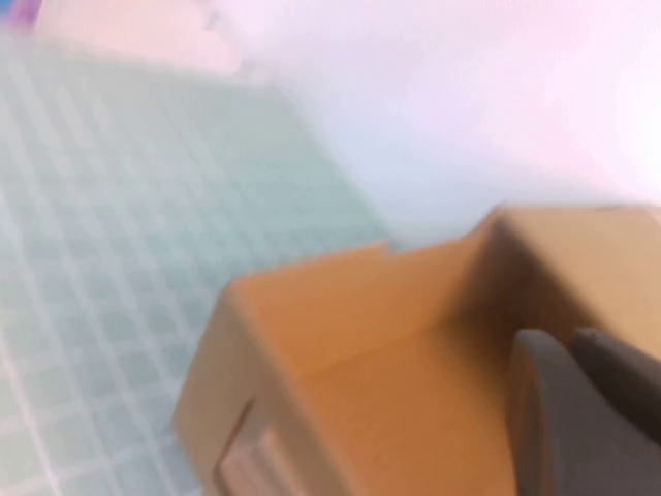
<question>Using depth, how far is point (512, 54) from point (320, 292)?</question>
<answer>0.430 m</answer>
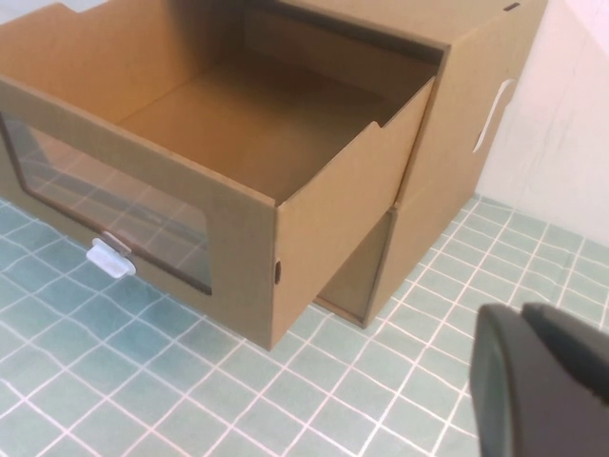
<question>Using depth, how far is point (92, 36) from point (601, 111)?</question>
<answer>0.561 m</answer>
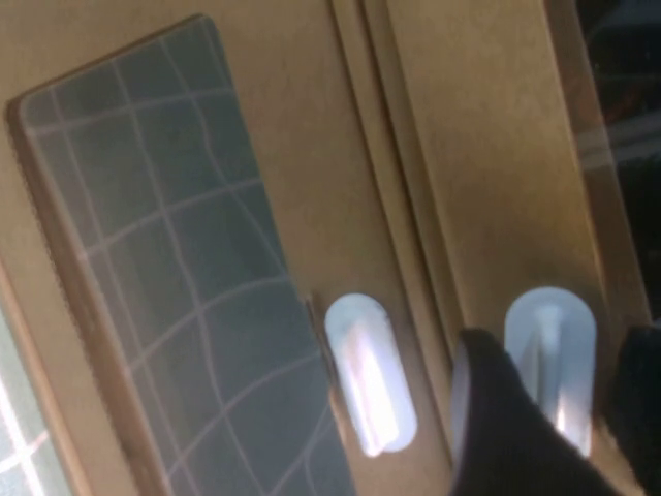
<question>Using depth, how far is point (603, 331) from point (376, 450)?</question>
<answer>0.057 m</answer>
